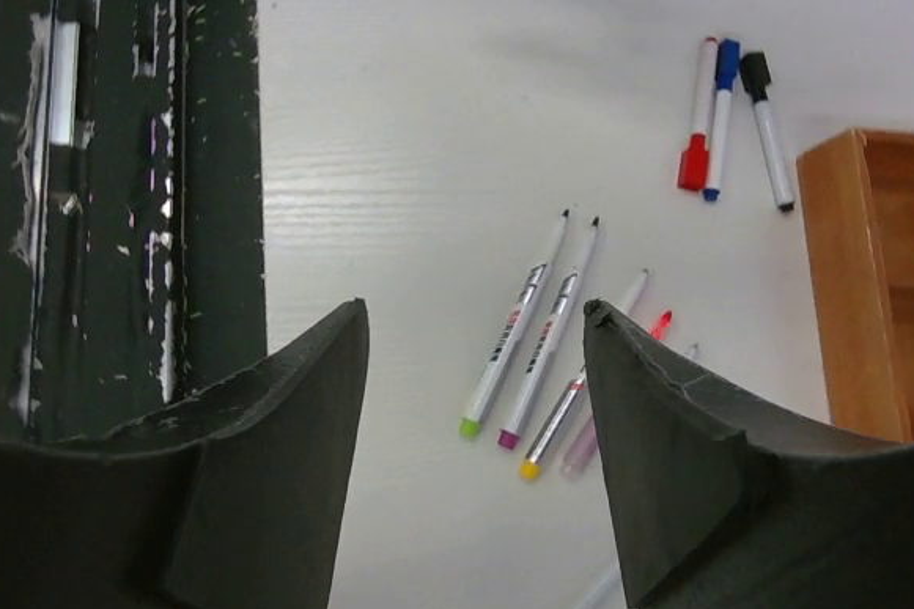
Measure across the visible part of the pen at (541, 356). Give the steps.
Real span ~ 13.3 cm
Edges: (505, 448), (598, 219)
Span in pixels = sqrt((598 - 505)**2 + (448 - 219)**2) = 247 px
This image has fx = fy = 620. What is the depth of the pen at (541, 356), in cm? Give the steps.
Distance from the camera = focal length * real span / span in pixels = 620 * 13.3 / 247 = 33.4 cm
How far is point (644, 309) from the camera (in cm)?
34.3
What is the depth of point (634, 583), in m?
0.103
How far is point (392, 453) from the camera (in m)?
0.302
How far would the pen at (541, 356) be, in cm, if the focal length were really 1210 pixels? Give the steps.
Distance from the camera = focal length * real span / span in pixels = 1210 * 13.3 / 247 = 65.2 cm
